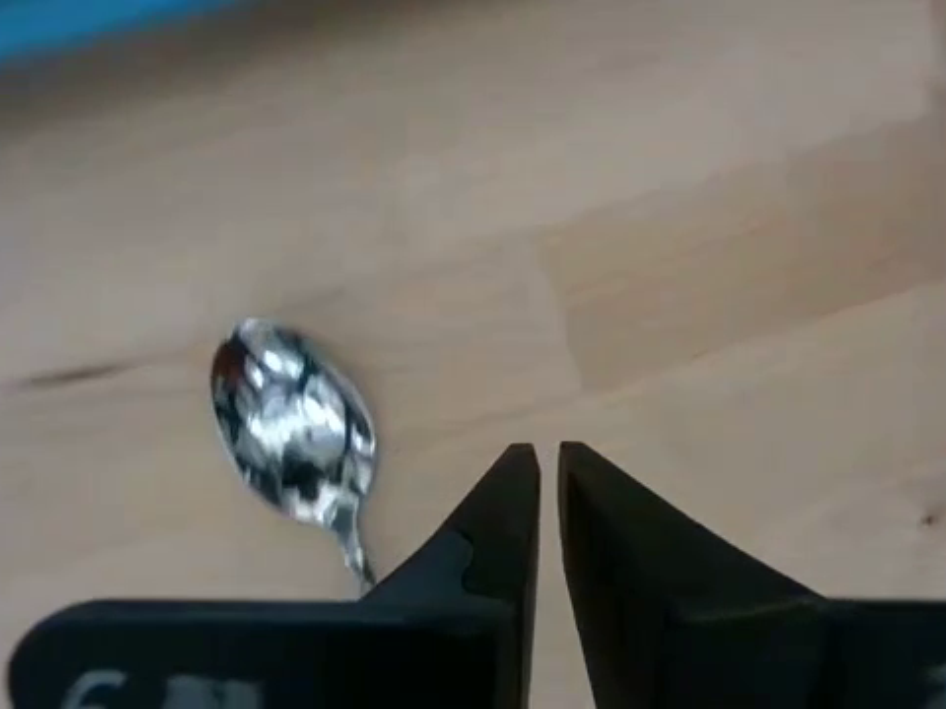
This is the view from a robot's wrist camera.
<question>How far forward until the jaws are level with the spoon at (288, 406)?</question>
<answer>41 mm ahead.</answer>
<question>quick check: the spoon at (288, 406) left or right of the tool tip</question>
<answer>That's left.</answer>
